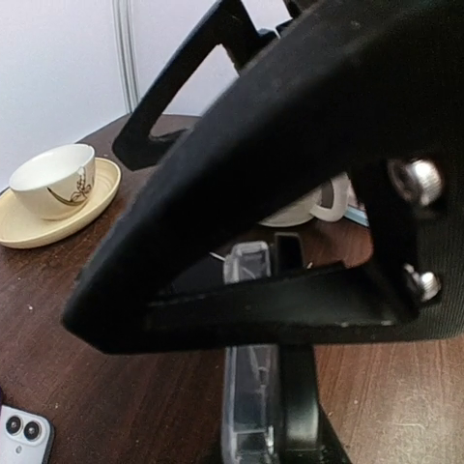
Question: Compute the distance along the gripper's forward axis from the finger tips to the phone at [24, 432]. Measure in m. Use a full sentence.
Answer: In the pointing direction, the distance still to close between the jaws and the phone at [24, 432] is 0.020 meters.

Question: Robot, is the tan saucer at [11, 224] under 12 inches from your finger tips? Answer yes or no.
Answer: No.

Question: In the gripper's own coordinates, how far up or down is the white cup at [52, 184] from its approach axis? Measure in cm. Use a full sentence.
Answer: In gripper coordinates, the vertical correction needed to align with the white cup at [52, 184] is 2.4 centimeters up.

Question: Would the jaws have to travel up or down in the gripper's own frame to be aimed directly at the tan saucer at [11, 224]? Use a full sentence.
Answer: For pointing at the tan saucer at [11, 224], the required vertical shift in the gripper frame is down.

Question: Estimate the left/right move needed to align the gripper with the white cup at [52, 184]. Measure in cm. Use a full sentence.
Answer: The horizontal offset in the image from the tool tip to the white cup at [52, 184] is 23.8 centimeters left.

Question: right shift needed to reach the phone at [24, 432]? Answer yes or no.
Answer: No.

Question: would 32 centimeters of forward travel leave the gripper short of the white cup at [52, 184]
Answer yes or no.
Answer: No.

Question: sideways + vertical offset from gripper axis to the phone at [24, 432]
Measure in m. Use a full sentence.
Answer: In gripper coordinates, pointing the fingers straight at the phone at [24, 432] calls for a shift of 0.170 meters left and 0.094 meters down.

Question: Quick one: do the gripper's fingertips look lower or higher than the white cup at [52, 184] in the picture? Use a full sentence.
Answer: In the picture, the gripper's fingertips appear lower than the white cup at [52, 184].

